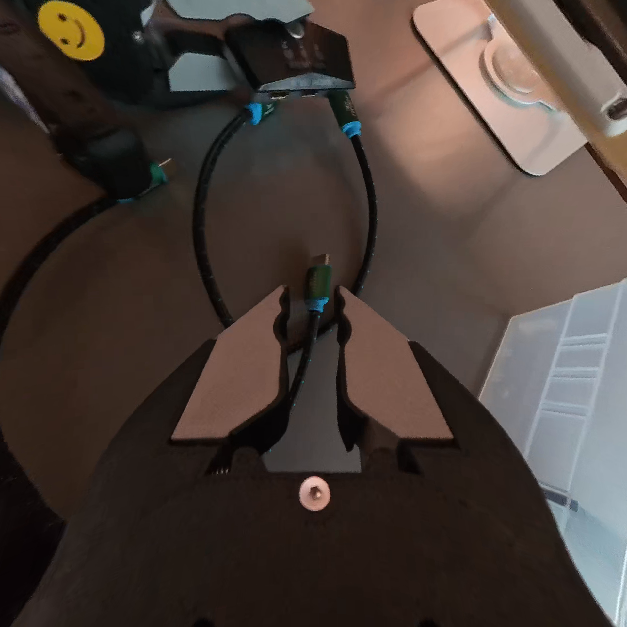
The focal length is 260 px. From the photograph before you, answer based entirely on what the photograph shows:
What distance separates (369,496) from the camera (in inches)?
1.95

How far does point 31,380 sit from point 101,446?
0.05 metres

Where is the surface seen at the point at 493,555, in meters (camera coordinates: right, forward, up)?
(0.029, 0.043, -0.039)

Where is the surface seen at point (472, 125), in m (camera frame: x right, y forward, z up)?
(0.165, 0.274, 0.196)

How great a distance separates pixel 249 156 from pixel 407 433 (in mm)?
218

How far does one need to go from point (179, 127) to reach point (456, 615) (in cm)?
26.6

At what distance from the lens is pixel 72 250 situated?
0.16 metres

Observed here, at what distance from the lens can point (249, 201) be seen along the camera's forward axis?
19.6 centimetres

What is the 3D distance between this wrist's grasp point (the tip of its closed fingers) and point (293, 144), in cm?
14.1

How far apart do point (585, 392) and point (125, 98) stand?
0.33 m

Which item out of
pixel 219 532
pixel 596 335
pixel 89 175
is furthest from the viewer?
pixel 596 335

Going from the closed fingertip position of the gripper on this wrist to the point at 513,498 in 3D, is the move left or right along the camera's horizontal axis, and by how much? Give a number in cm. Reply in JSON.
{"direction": "right", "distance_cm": 4.1}

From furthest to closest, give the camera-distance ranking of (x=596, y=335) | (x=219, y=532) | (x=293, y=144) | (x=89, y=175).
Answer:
(x=293, y=144) → (x=596, y=335) → (x=89, y=175) → (x=219, y=532)

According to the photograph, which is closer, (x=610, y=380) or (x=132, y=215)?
(x=610, y=380)

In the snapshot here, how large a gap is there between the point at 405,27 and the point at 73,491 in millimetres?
476

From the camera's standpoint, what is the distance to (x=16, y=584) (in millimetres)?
126

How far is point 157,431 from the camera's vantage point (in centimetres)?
6.4

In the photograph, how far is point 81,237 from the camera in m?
0.16

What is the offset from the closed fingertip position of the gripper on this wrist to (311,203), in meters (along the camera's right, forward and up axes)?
(-0.001, 0.056, 0.073)

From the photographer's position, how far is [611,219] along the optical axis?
0.991 ft

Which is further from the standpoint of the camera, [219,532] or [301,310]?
[301,310]

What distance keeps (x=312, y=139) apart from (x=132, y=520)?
10.05 inches

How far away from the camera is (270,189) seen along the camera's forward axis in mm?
203

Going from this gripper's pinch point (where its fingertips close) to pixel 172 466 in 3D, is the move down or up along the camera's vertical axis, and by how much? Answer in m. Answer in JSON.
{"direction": "down", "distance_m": 0.047}

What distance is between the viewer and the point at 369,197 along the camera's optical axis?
0.21 m

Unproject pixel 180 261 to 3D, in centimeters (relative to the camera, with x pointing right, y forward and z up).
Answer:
(-8.9, 17.5, 3.5)

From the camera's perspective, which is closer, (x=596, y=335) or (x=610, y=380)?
(x=610, y=380)
